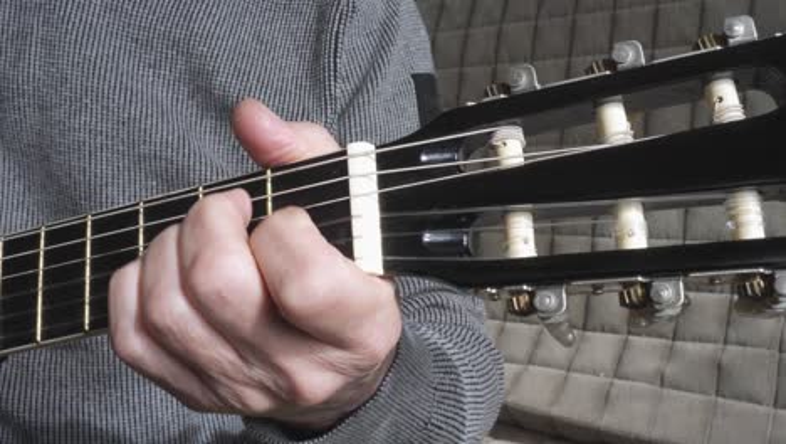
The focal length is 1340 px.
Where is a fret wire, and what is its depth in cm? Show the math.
Pixel: (88, 273)
Opposite edges: (86, 330), (89, 216)
Size in the image = √((89 − 86)² + (330 − 216)²) = 114 px
True size ≈ 5.4 cm
Distance = focal length × true size / size in the image = 1340 × 5.4 / 114 = 63.5 cm
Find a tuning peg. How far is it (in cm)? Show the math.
Pixel: (654, 300)
Opposite edges: (620, 303), (687, 298)
Size in the image = √((687 − 620)² + (303 − 298)²) = 67 px
True size ≈ 2.5 cm
Distance = focal length × true size / size in the image = 1340 × 2.5 / 67 = 50.0 cm
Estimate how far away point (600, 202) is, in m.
0.517
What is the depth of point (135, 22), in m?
0.768
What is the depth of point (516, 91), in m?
0.553
